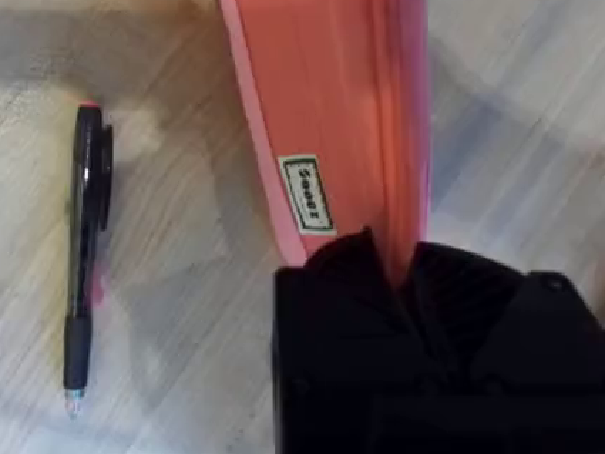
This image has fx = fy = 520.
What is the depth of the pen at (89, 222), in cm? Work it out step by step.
Physical size ≈ 13.4 cm
Edges: (81, 398), (95, 105)
Size in pixels = sqrt((95 - 81)^2 + (398 - 105)^2) = 293 px
Distance = focal length * physical size / size in pixels = 520 * 13.4 / 293 = 23.8 cm
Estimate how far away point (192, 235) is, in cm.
25.1
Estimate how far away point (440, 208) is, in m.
0.29
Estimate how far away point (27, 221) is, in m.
0.23
